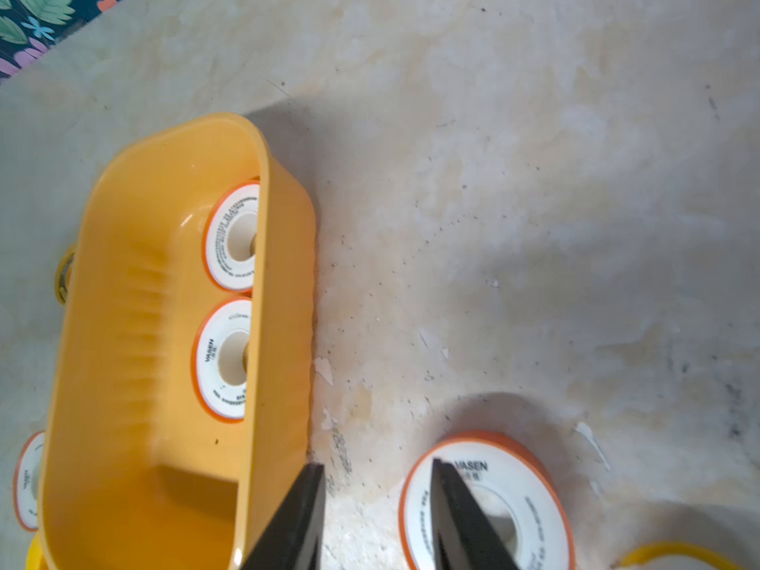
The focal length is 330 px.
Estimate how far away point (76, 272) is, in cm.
21.5
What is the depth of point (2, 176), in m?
0.475
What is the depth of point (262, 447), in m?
0.151
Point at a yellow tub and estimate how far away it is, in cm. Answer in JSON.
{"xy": [164, 486], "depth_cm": 24.3}
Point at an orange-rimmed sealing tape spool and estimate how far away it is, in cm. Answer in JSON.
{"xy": [506, 478], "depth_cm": 14.4}
